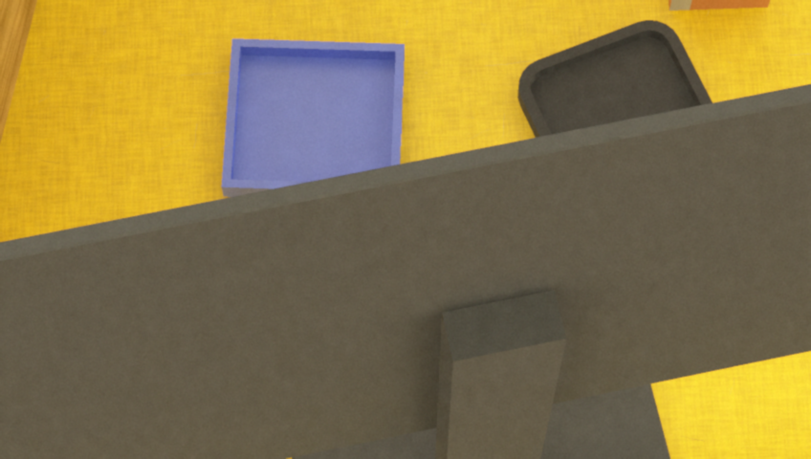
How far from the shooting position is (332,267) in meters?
0.944

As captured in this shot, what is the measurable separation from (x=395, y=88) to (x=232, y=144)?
0.109 metres

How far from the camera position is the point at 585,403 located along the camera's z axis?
129.1cm

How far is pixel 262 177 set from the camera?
1353mm

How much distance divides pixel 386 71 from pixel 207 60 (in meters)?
0.116

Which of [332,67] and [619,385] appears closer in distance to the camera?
[619,385]

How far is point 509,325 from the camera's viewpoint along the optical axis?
1.024 meters

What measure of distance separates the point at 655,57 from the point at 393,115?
6.87 inches

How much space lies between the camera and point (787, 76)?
1.381 metres

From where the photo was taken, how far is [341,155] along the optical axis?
135.8 cm

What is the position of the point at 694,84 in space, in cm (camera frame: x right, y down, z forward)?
(18.3, -9.2, 136.5)

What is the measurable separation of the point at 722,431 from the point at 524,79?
0.255 m

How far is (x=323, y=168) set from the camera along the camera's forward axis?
4.445 feet

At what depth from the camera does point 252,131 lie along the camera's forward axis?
4.475 ft

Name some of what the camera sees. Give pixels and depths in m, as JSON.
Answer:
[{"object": "tray", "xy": [310, 112], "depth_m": 1.369}]

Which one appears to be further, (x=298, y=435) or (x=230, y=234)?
(x=298, y=435)

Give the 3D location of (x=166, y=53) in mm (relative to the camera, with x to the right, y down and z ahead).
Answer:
(-153, -113, 1388)

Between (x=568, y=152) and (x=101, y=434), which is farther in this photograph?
(x=101, y=434)
